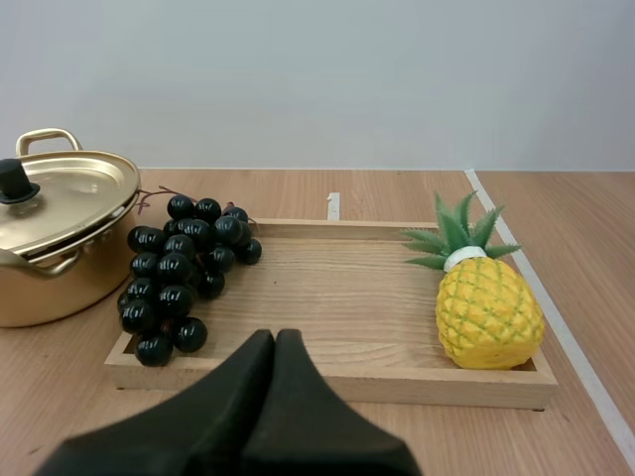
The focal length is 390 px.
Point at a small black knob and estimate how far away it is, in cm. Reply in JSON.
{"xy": [16, 188], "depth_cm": 27.6}
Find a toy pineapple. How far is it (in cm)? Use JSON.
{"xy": [490, 322], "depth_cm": 20.1}
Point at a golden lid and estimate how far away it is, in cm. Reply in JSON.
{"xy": [86, 185], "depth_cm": 31.0}
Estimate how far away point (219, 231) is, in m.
0.275
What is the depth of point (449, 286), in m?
0.229
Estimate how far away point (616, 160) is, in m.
0.453
